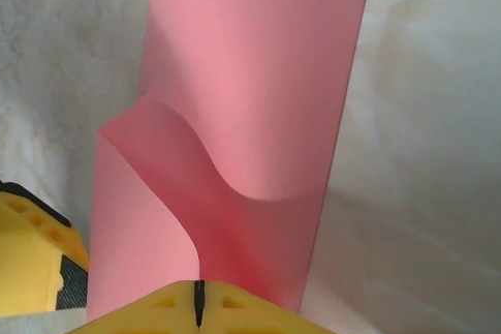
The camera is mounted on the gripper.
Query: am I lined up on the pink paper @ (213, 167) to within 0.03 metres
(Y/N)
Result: Y.
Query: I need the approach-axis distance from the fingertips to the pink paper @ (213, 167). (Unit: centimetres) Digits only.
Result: 5.0
